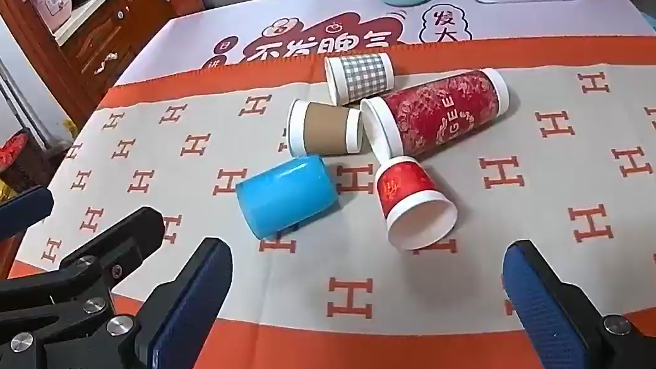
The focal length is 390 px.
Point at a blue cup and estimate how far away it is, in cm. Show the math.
Location: (292, 191)
Edges: (243, 215), (328, 175)
Apparent size = √((328 - 243)² + (215 - 175)²) = 94 px
Actual size ≈ 10.7 cm
Depth = focal length × actual size / apparent size = 390 × 10.7 / 94 = 44.4 cm
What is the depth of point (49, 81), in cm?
121.4
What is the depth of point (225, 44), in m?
0.805
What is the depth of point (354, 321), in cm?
36.8
